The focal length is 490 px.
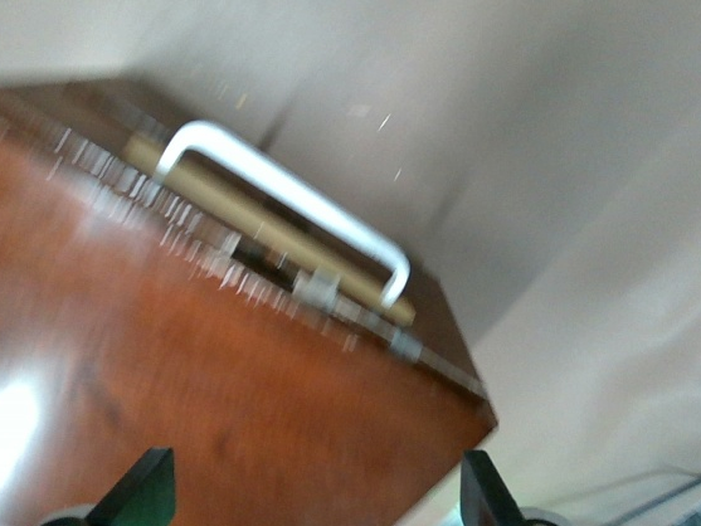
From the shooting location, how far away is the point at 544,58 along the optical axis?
410 millimetres

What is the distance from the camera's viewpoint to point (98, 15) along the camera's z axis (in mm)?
390

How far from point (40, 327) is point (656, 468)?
675 mm

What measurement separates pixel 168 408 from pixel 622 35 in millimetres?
445

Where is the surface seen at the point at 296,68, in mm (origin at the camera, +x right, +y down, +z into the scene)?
(-45, -162, 410)

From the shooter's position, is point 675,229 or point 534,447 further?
point 534,447

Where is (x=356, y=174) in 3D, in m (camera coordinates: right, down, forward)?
(0.006, -0.080, 0.446)

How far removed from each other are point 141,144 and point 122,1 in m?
0.180

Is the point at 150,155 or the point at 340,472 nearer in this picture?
the point at 150,155

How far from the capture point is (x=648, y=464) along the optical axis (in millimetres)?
588

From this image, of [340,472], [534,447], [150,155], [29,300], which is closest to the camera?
[29,300]

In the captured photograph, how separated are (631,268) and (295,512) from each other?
394 mm

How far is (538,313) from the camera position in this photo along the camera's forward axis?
0.505 metres

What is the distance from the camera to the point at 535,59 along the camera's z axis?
41.0cm

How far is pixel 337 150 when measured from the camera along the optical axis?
0.437 meters

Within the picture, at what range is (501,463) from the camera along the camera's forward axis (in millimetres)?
583

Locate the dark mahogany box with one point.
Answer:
(134,386)

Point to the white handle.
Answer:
(286,198)

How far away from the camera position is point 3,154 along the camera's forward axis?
0.223 meters
